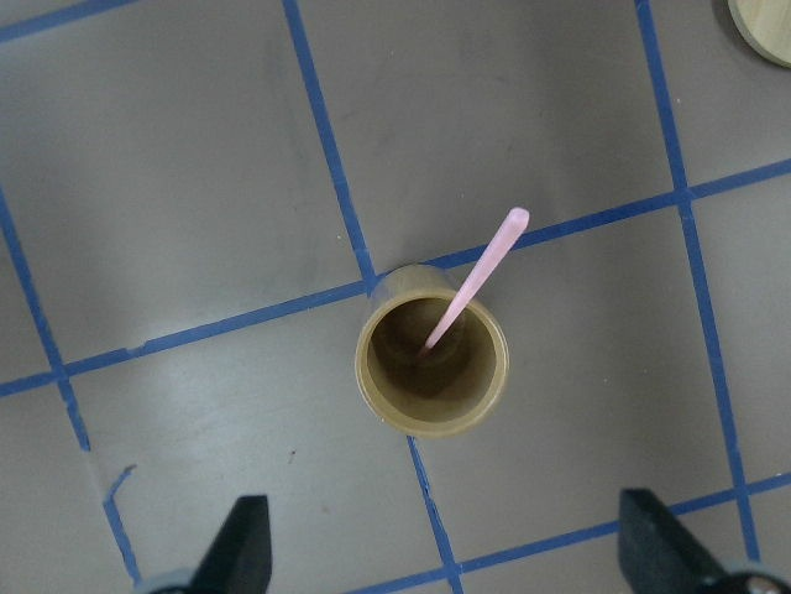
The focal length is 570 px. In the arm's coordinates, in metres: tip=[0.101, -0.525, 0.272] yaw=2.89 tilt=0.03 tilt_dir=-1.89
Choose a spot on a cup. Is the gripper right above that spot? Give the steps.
Cup: pixel (440, 392)
Where the gripper would land: (414, 348)
Error right in the image: about 0.014 m
Error up in the image: about -0.020 m
Image right, in the arm's axes = (cos(yaw), sin(yaw)) = (cos(2.89), sin(2.89)) = (-0.969, 0.249)
Image up, in the arm's axes = (-sin(yaw), cos(yaw)) = (-0.249, -0.969)
Move = error right * image right + error up * image up = 0.014 * (-0.969, 0.249) + (-0.020) * (-0.249, -0.969) = (-0.009, 0.023) m
New position = tip + move = (0.101, -0.525) + (-0.009, 0.023) = (0.092, -0.502) m
Length of the move = sqrt((-0.009)^2 + 0.023^2) = 0.025 m
Lined up (within 0.02 m)? 0.025 >= 0.02, so no
